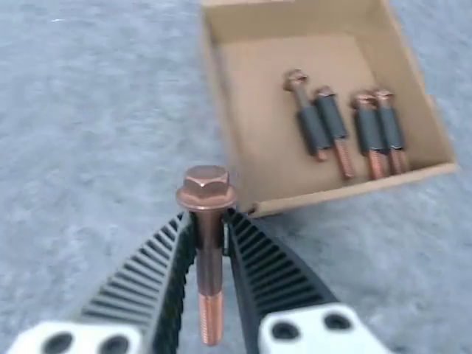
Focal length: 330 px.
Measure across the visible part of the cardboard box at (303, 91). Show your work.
Actual size ≈ 14.3 cm
Endpoints: (218, 111), (416, 65)
Apparent size = √((416 - 218)² + (111 - 65)²) = 203 px
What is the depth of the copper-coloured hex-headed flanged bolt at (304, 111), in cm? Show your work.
Actual size ≈ 7.0 cm
Endpoints: (291, 69), (320, 160)
Apparent size = √((320 - 291)² + (160 - 69)²) = 96 px
Distance = focal length · actual size / apparent size = 330 · 7.0 / 96 = 24.1 cm
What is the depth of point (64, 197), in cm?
21.0
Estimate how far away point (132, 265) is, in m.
0.096
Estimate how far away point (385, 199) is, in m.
0.228
